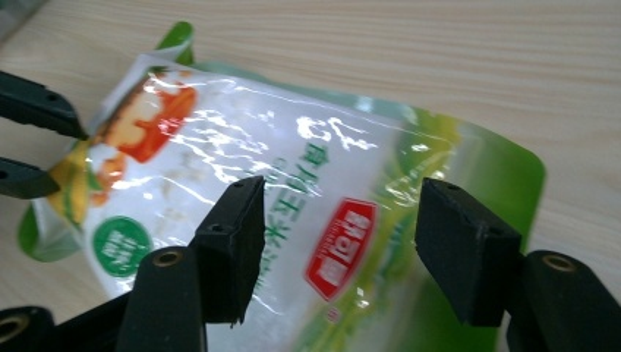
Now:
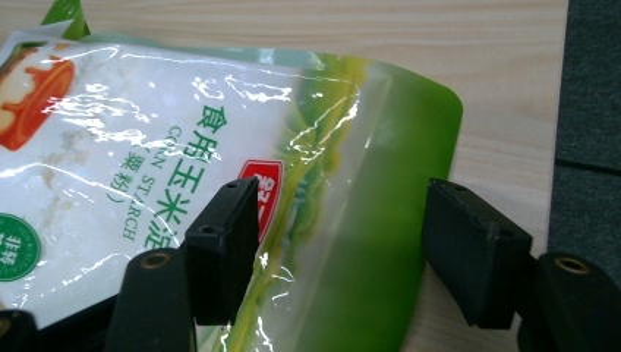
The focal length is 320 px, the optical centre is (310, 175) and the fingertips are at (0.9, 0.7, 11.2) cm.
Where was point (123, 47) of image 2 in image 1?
[240, 81]
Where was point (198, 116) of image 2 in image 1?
[302, 151]
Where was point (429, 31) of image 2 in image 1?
[513, 95]
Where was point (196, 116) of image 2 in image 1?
[300, 151]
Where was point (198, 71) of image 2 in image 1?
[306, 111]
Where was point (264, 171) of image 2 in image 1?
[360, 210]
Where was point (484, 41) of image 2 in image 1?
[566, 111]
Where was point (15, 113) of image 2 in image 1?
[146, 130]
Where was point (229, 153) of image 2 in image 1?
[328, 189]
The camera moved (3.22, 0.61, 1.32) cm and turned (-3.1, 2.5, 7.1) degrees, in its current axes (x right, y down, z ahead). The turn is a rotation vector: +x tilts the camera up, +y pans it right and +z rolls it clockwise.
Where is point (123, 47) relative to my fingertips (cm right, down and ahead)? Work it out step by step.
Match in image 1: (240, 81)
Lens distortion: small
With the camera's turn undone = (240, 81) rotated by (3.1, -2.5, -7.1) degrees = (211, 71)
Disparity in x = 211 - 123 = 88 px
Pixels from centre = 211 - 310 = -99 px
Depth = (focal length · move right - pixels from centre · move ahead) / disparity = (320 · 3.22 - (-99) · 1.32) / 88 = (1030.4 - (-130.68)) / 88 = 1161.08 / 88 = 13.2 cm
Right of the camera = (x - centre x) · depth / focal length = (123 - 310) · 13.2 / 320 = -7.7 cm
Down from the camera = (y - centre y) · depth / focal length = (47 - 175) · 13.2 / 320 = -5.3 cm
Offset = (right, down, depth) - fingertips = (-7.7, -5.3, 13.2) - (0.9, 0.7, 11.2) = (-8.6, -6.0, 2.0) cm
Between the fingers? no
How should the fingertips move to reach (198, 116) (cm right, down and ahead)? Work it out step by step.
Match in image 1: (302, 151)
Lens distortion: small
With the camera's turn undone = (302, 151) rotated by (3.1, -2.5, -7.1) degrees = (284, 136)
Disparity in x = 284 - 198 = 86 px
Pixels from centre = 284 - 310 = -26 px
Depth = (focal length · move right - pixels from centre · move ahead) / disparity = (320 · 3.22 - (-26) · 1.32) / 86 = (1030.4 - (-34.32)) / 86 = 1064.72 / 86 = 12.4 cm
Right of the camera = (x - centre x) · depth / focal length = (198 - 310) · 12.4 / 320 = -4.3 cm
Down from the camera = (y - centre y) · depth / focal length = (116 - 175) · 12.4 / 320 = -2.3 cm
Offset = (right, down, depth) - fingertips = (-4.3, -2.3, 12.4) - (0.9, 0.7, 11.2) = (-5.2, -3.0, 1.2) cm
Between the fingers? no
